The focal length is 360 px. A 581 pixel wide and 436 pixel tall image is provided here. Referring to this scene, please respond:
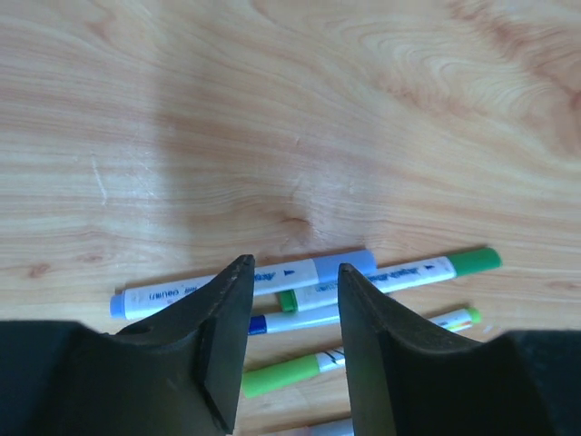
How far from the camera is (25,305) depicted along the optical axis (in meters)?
0.151

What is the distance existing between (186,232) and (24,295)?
0.240ft

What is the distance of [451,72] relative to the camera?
160 millimetres

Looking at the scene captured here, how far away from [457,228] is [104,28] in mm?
184

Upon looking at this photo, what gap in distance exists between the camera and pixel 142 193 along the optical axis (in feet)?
0.482

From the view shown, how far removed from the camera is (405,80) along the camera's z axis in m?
0.157

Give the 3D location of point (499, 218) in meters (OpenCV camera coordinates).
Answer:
(0.114, -0.002, 0.196)

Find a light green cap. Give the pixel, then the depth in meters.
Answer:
(282, 374), 0.187 meters

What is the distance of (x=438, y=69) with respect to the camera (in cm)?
15.9

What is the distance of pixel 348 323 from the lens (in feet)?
0.347

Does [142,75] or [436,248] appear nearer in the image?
[142,75]

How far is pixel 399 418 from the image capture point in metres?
0.062

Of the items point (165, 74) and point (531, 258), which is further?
point (531, 258)

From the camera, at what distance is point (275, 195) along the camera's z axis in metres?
0.161

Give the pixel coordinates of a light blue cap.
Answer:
[360,261]

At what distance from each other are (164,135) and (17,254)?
0.255 feet

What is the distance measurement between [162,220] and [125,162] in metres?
0.028

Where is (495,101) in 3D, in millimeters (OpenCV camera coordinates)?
(97, -58, 171)
